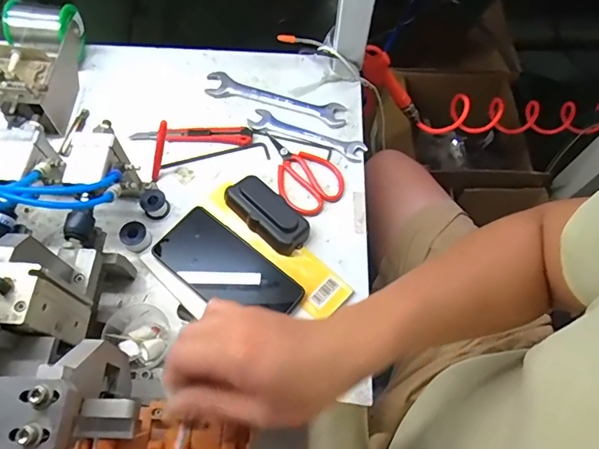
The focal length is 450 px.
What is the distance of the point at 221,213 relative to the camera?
0.551 m

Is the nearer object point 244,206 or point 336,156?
point 244,206

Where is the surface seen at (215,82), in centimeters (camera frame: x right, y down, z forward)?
(-11.7, -19.7, 61.9)

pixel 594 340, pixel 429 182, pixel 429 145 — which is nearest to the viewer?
pixel 594 340

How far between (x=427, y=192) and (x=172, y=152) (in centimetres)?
37.3

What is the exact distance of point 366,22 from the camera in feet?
1.835

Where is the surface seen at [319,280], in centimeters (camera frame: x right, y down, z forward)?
(2.2, 6.2, 49.7)

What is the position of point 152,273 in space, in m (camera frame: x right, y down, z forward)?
(-0.165, 0.055, 0.501)

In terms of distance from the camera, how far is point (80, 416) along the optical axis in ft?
0.947

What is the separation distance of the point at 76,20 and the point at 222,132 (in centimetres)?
25.0

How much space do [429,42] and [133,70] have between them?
901mm

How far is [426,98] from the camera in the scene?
3.604 ft

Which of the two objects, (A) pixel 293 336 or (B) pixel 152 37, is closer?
(A) pixel 293 336

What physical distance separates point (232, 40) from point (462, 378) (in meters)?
1.391

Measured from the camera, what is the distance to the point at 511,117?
1100 mm

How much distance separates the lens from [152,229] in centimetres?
52.5

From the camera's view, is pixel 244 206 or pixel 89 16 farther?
pixel 89 16

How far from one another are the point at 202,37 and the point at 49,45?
106.7 centimetres

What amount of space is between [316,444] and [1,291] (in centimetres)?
23.6

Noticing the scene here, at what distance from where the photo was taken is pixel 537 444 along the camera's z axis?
0.250m

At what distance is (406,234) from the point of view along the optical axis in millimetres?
653

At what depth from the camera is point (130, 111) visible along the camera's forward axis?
598 mm

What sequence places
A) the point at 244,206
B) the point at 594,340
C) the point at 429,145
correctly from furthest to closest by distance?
the point at 429,145, the point at 244,206, the point at 594,340
